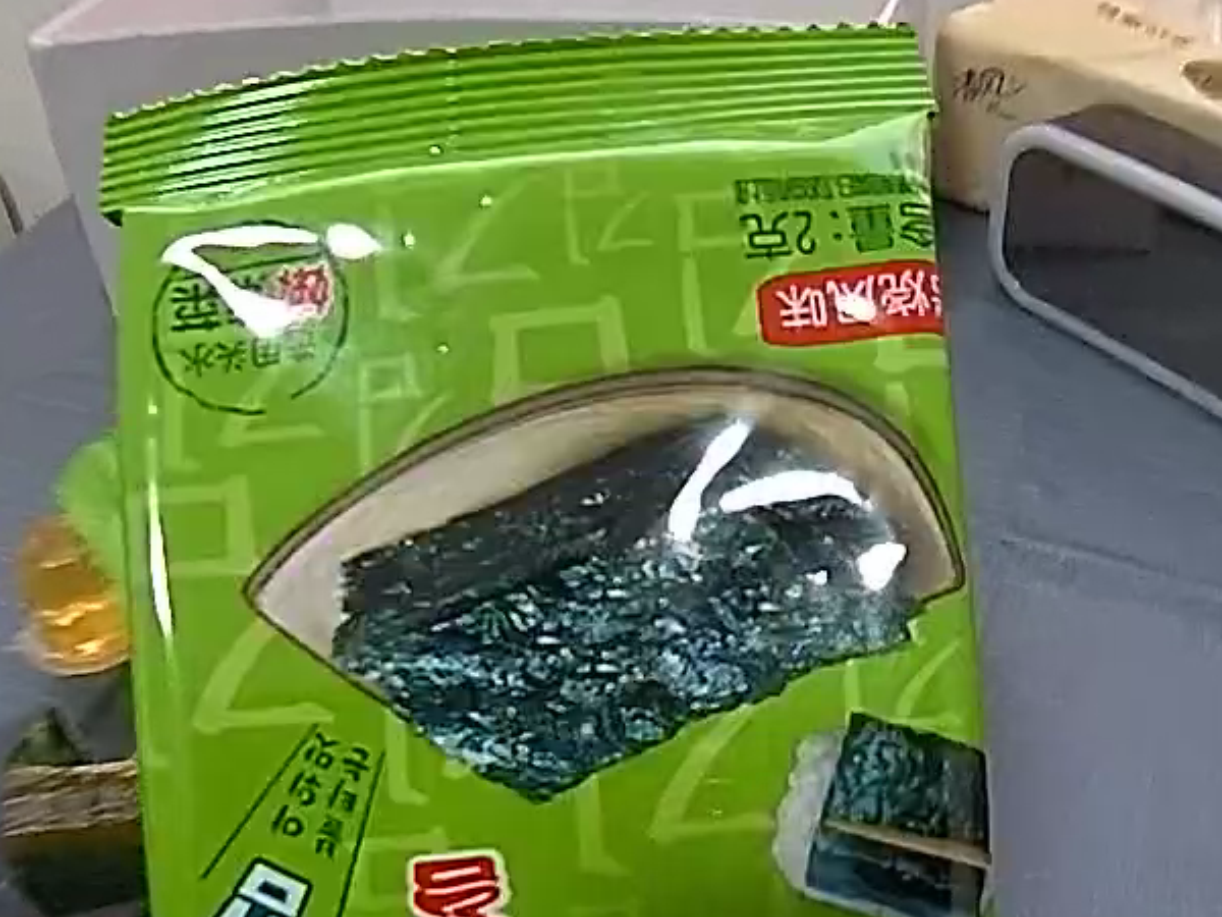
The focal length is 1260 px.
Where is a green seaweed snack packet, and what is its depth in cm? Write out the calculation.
Pixel: (565, 822)
Edge pixels: (148, 851), (983, 793)
Size in the image = √((983 - 148)² + (851 - 793)²) = 837 px
Physical size ≈ 6.7 cm
Distance from the camera = focal length · physical size / size in the image = 1260 · 6.7 / 837 = 10.1 cm
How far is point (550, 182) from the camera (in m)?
0.101
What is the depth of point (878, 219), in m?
0.100
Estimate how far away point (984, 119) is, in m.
0.422
